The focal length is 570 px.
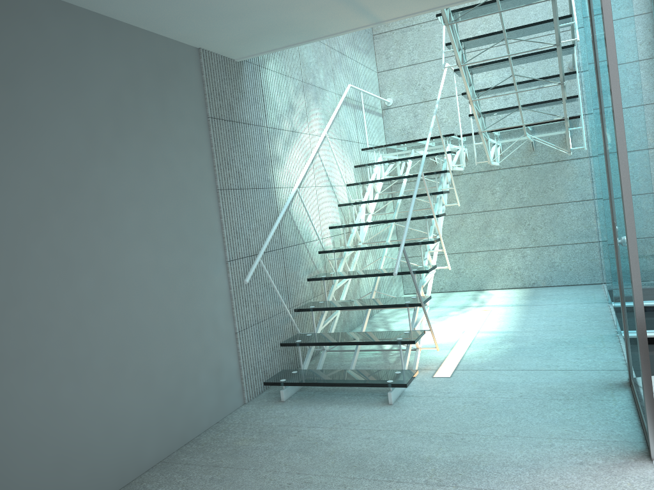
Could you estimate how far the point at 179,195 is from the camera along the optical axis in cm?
285

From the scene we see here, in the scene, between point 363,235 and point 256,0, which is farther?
point 363,235

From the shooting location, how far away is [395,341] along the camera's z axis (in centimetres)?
310

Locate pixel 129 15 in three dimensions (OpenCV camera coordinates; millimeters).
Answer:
(-884, -942, 2540)

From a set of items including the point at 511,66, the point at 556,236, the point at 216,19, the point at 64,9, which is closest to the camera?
the point at 64,9

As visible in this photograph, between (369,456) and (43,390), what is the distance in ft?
4.20

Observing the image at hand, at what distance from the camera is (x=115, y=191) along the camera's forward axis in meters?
2.45

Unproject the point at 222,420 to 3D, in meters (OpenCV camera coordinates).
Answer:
(-0.55, 1.02, 2.96)

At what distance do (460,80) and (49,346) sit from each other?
15.7 ft

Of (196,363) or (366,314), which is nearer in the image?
(196,363)

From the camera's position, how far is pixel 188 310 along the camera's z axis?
282cm

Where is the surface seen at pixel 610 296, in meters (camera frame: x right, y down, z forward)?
(2.05, 0.51, 4.10)

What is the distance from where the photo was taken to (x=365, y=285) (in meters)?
5.10

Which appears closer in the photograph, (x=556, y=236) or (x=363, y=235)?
(x=363, y=235)

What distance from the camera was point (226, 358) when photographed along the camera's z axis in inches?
121

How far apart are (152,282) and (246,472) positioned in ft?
3.06

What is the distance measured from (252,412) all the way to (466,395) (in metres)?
1.13

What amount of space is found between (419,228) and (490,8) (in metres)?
2.71

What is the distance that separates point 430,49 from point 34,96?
4.52 metres

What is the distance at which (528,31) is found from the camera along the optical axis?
3915 millimetres

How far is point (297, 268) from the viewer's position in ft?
12.9

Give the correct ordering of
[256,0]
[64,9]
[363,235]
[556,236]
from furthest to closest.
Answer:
[556,236] → [363,235] → [256,0] → [64,9]

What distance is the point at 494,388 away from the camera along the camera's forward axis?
9.65ft
